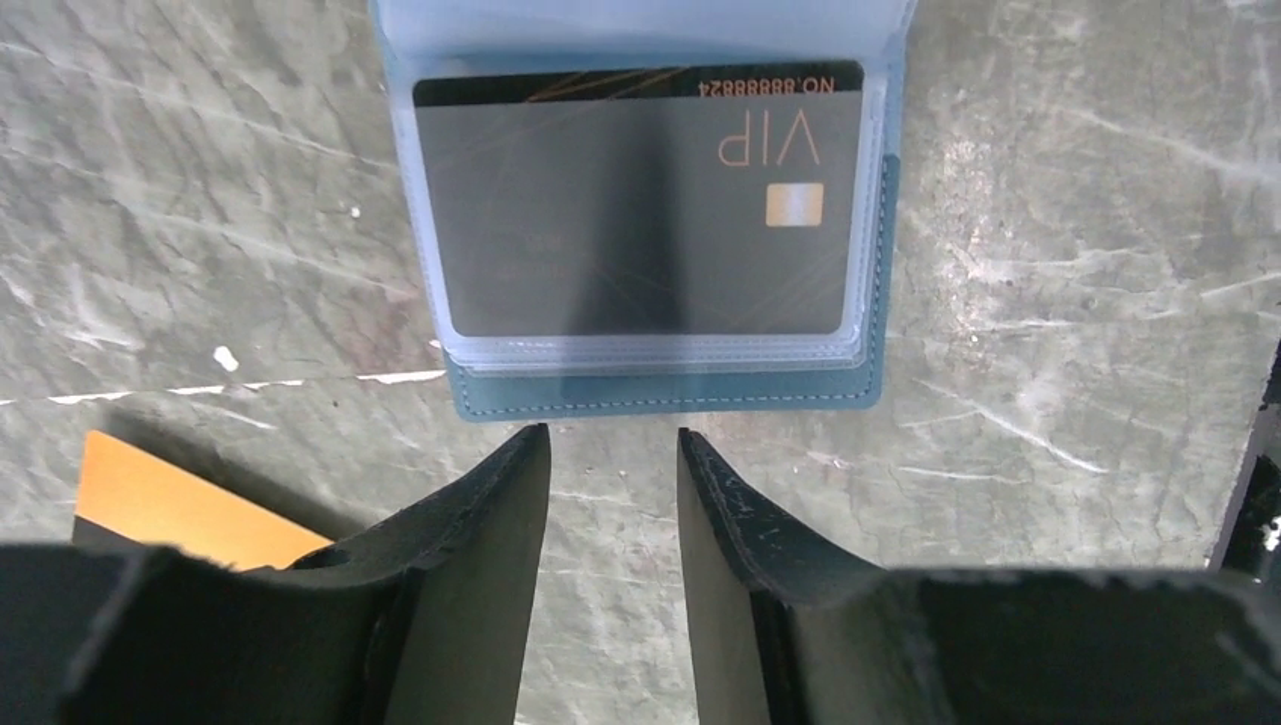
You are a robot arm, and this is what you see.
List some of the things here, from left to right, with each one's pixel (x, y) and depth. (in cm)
orange and black object: [127, 496]; 18.8 cm
blue card holder: [417, 38]; 12.0 cm
black VIP card: [692, 200]; 12.9 cm

